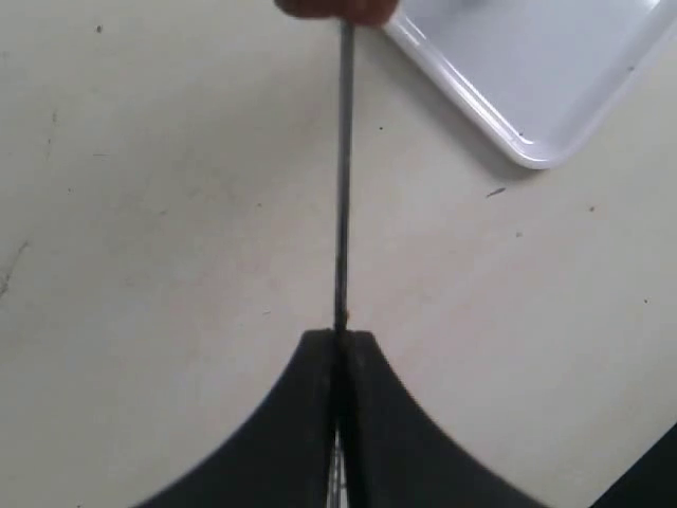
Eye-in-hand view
Comparing the spot at pixel (321, 170) and the spot at pixel (274, 453), the smaller distance from the camera belongs to the spot at pixel (274, 453).
The z-distance from the camera to the spot at pixel (397, 414) is 0.082m.
The straight-line distance between the spot at pixel (274, 453) and the spot at pixel (502, 37) is 0.313m.
The direct distance between the spot at pixel (138, 57) and the spot at pixel (321, 170) works out to 0.117m.
Of the spot at pixel (585, 230) and the spot at pixel (138, 57), the one sitting further away is the spot at pixel (585, 230).
The estimated depth of the spot at pixel (502, 37) from the camera is 0.323m.
Looking through the camera, the spot at pixel (392, 174) is about 0.317m away.
